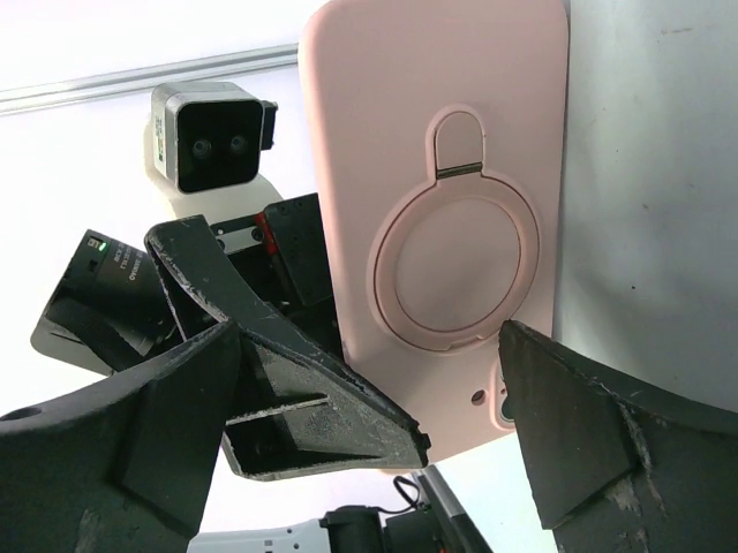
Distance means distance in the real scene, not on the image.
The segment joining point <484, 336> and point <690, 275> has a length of 64 mm.
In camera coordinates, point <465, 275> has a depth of 142 mm.
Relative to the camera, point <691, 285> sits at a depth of 103 mm.
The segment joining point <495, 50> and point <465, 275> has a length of 64 mm.
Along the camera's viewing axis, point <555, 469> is 103 mm out.
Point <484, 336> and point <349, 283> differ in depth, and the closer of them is point <349, 283>.
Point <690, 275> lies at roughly 102 mm from the camera.
